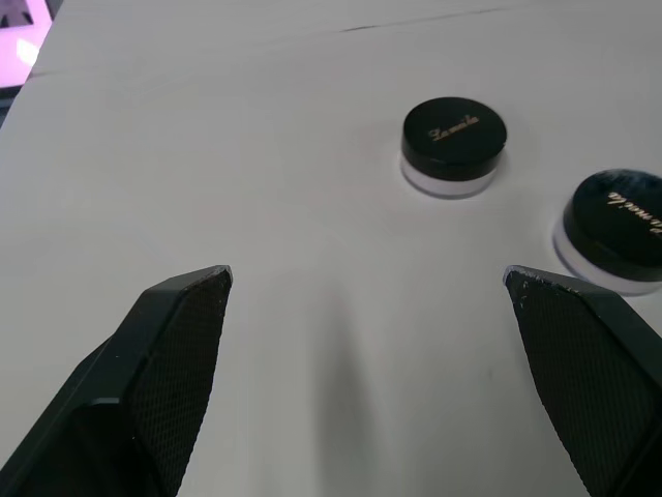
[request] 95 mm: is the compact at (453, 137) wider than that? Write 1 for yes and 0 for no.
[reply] 0
